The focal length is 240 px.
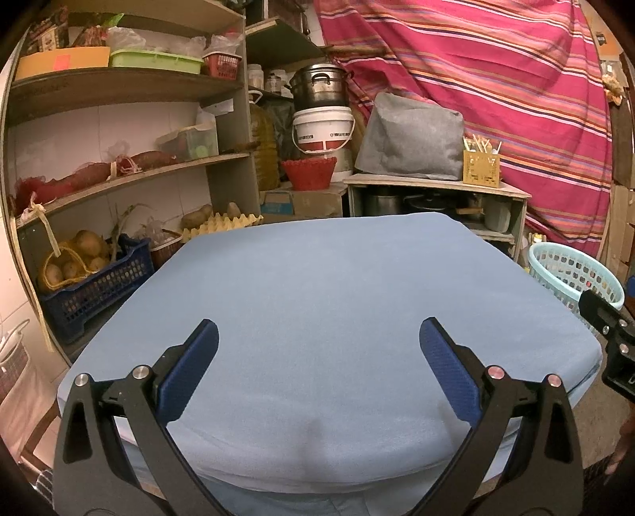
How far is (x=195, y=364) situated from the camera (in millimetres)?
83

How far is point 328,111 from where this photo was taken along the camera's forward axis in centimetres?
99.0

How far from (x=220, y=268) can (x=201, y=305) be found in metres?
0.122

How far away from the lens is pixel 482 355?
0.638 feet

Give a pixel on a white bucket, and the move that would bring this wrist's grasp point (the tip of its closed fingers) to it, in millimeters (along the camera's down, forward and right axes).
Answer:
[324, 129], offset (-604, 901, 29)

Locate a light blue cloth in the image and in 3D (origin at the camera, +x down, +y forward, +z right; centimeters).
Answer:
[337,302], at (6.5, 31.9, 2.7)

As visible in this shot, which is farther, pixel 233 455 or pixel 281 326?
pixel 281 326

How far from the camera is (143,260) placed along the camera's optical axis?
0.520m

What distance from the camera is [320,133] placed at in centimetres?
104.2

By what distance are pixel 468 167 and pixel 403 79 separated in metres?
0.619

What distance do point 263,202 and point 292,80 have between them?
639 mm

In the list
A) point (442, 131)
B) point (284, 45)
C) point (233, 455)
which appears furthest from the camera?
point (284, 45)

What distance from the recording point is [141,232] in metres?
0.622

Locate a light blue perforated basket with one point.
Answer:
(572,274)

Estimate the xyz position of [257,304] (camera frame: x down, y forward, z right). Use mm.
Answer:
(71, 329, -83)

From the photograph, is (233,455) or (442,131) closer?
(233,455)

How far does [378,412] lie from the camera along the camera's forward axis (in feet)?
0.547

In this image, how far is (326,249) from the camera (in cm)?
47.7

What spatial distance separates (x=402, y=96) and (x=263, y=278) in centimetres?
114.0

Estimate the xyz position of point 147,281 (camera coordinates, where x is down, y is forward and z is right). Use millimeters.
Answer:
(59, 416, -352)

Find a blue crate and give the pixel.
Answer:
[95,286]
